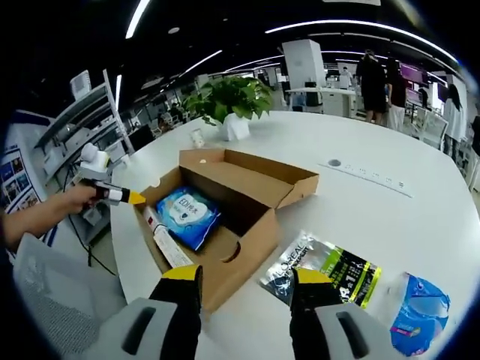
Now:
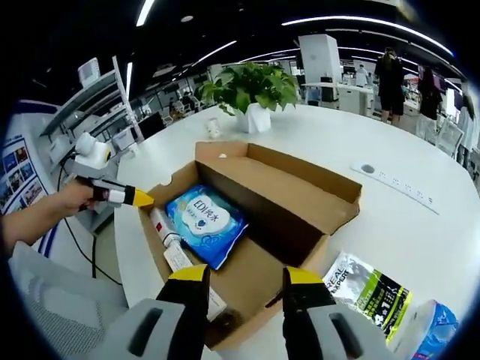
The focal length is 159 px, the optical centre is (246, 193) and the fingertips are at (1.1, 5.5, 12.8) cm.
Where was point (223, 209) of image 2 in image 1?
[201, 203]
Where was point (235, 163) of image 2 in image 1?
[212, 166]
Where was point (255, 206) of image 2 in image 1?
[227, 198]
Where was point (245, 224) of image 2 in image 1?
[218, 213]
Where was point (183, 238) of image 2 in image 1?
[170, 228]
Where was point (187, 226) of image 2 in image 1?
[173, 218]
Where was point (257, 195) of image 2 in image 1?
[228, 189]
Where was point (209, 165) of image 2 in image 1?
[191, 169]
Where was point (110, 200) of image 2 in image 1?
[110, 198]
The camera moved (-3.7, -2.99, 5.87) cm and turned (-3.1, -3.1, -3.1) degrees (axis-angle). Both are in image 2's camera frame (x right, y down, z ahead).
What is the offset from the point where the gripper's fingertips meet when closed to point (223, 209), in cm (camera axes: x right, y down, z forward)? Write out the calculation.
Match in image 1: (201, 203)
Lens distortion: small
Corrected for the turn = (201, 203) rotated by (3.1, 3.1, 3.1) degrees = (210, 192)
Disparity in y = 192 - 209 = -17 px
Pixels from centre = 192 - 193 = -1 px
Depth = (focal length * move down - pixels from centre * move ahead) / disparity = (159 * (-2.99) - (-1) * 5.87) / (-17) = (-475.41 - (-5.87)) / (-17) = -469.54 / (-17) = 27.6 cm
Right of the camera = (x - centre x) * depth / focal length = (223 - 246) * 27.6 / 159 = -4.0 cm
Down from the camera = (y - centre y) * depth / focal length = (209 - 193) * 27.6 / 159 = 2.8 cm
From the fingertips = (right, down, depth) - fingertips = (-4.0, 2.8, 27.6) - (1.1, 5.5, 12.8) = (-5.1, -2.7, 14.8) cm
If I closed now, would that point be between the fingertips? no
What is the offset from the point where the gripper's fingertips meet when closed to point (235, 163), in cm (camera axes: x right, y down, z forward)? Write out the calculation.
Match in image 1: (212, 166)
Lens distortion: small
Corrected for the turn = (212, 166) rotated by (3.1, 3.1, 3.1) degrees = (222, 156)
Disparity in x = 222 - 235 = -13 px
Pixels from centre = 222 - 246 = -24 px
Depth = (focal length * move right - pixels from centre * move ahead) / disparity = (159 * (-3.7) - (-24) * 5.87) / (-13) = (-588.3 - (-140.88)) / (-13) = -447.42 / (-13) = 34.4 cm
Right of the camera = (x - centre x) * depth / focal length = (235 - 246) * 34.4 / 159 = -2.4 cm
Down from the camera = (y - centre y) * depth / focal length = (163 - 193) * 34.4 / 159 = -6.5 cm
From the fingertips = (right, down, depth) - fingertips = (-2.4, -6.5, 34.4) - (1.1, 5.5, 12.8) = (-3.5, -12.0, 21.6) cm
If I closed now, would that point be between the fingertips? no
